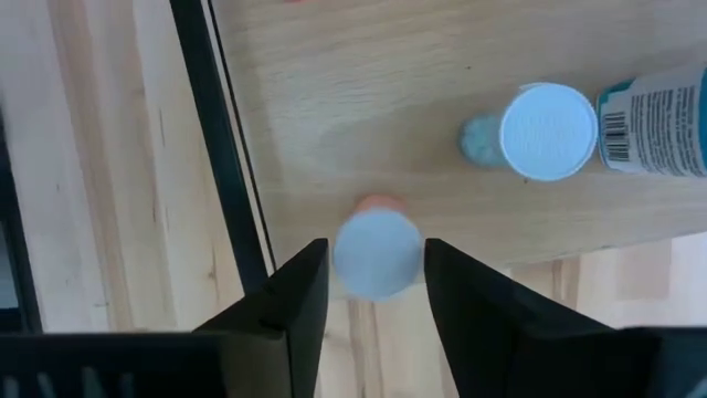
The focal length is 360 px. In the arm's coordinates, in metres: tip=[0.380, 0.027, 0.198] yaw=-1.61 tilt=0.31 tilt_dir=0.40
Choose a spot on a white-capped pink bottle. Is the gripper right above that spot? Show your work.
White-capped pink bottle: at (376, 254)
Going straight down, the gripper lands at: (388, 261)
Offset right in the image ≈ -0.003 m
Offset up in the image ≈ 0.003 m
Image right, in the arm's axes = (cos(yaw), sin(yaw)) = (cos(-1.61), sin(-1.61)) = (-0.039, -0.999)
Image up, in the arm's axes = (-sin(yaw), cos(yaw)) = (0.999, -0.039)
Move = offset right × image right + offset up × image up = -0.003 × (-0.039, -0.999) + 0.003 × (0.999, -0.039) = (0.003, 0.003) m
Target = tip + move = (0.380, 0.027) + (0.003, 0.003) = (0.383, 0.030) m
Length of the move = √(0.003² + 0.003²) = 0.004 m
Lined up (within 0.02 m)? 0.004 < 0.02, so yes
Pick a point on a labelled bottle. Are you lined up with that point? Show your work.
Labelled bottle: at (663, 105)
Going straight down, the gripper lands at: (388, 261)
Offset right in the image ≈ 0.088 m
Offset up in the image ≈ 0.048 m
Image right, in the arm's axes = (cos(yaw), sin(yaw)) = (cos(-1.61), sin(-1.61)) = (-0.039, -0.999)
Image up, in the arm's axes = (-sin(yaw), cos(yaw)) = (0.999, -0.039)
Move = offset right × image right + offset up × image up = 0.088 × (-0.039, -0.999) + 0.048 × (0.999, -0.039) = (0.045, -0.090) m
Target = tip + move = (0.380, 0.027) + (0.045, -0.090) = (0.425, -0.063) m
Length of the move = √(0.045² + (-0.090)²) = 0.101 m
Lined up (within 0.02 m)? 0.101 ≥ 0.02, so no
